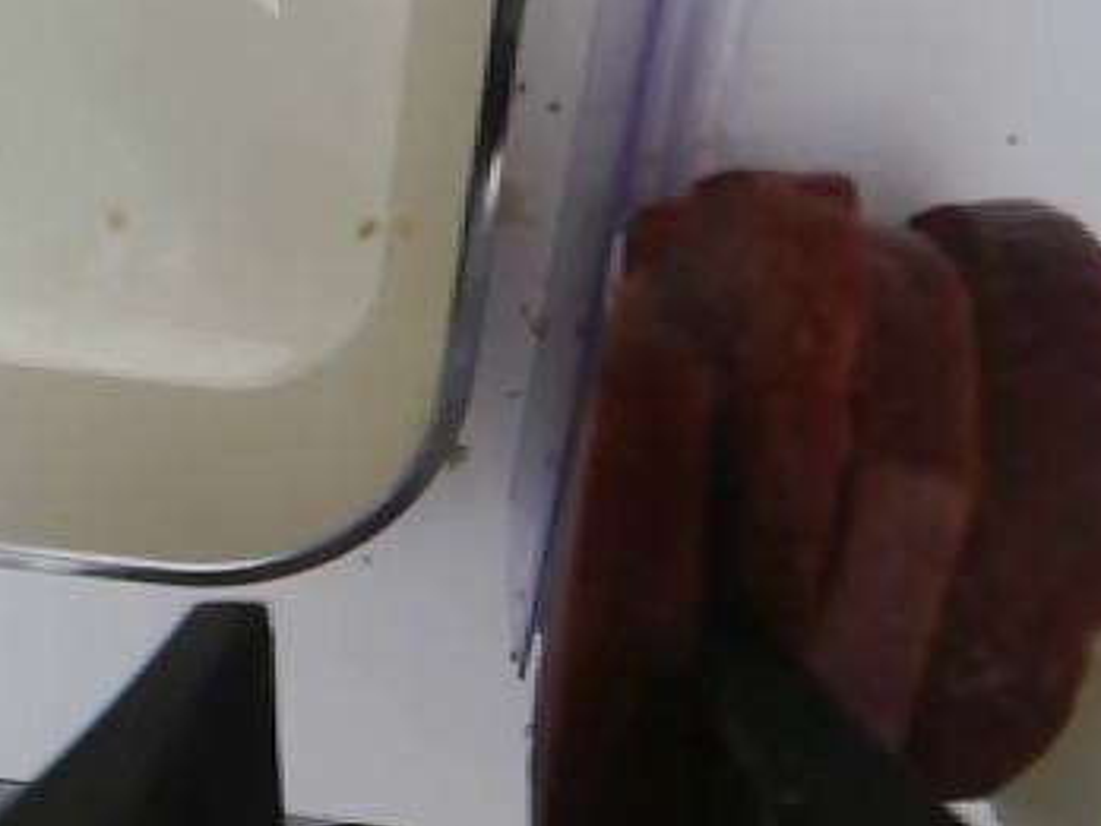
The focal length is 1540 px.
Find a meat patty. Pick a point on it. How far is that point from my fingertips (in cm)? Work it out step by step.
Where the fingertips would meet: pixel (481, 727), depth ≈ 11.9 cm
Meat patty: pixel (1048, 577), depth ≈ 12.7 cm
Forward = object depth − fingertip depth = 12.7 − 11.9 = 0.8 cm
Right of the fingertips ≈ 4.7 cm
Down from the fingertips ≈ -1.0 cm
Distance = √(forward² + right² + down²) = √(0.8² + 4.7² + (-1.0)²) = 4.9 cm
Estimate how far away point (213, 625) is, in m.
0.113
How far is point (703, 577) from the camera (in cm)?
11.8
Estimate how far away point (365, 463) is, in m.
0.173
